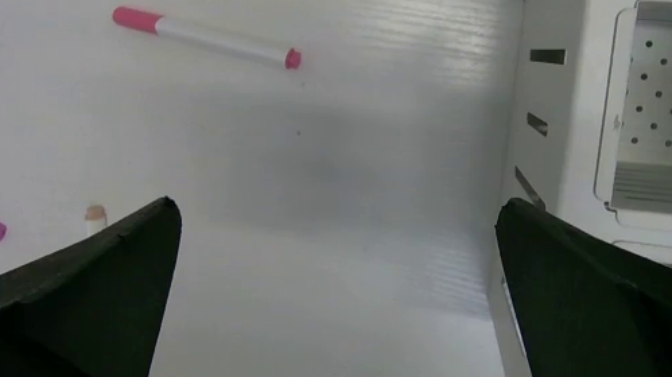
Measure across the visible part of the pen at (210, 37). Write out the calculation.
Real span ≈ 12.5 cm
Opposite edges: (113, 12), (301, 62)
Span in pixels = √((301 − 113)² + (62 − 12)²) = 195 px
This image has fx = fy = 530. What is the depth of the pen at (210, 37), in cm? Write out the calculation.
Distance from the camera = focal length × real span ÷ span in pixels = 530 × 12.5 ÷ 195 = 34.0 cm
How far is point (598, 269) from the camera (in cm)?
9.1
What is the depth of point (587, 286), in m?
0.095
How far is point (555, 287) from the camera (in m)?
0.108
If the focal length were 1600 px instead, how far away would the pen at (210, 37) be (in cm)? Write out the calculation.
Distance from the camera = focal length × real span ÷ span in pixels = 1600 × 12.5 ÷ 195 = 102.6 cm
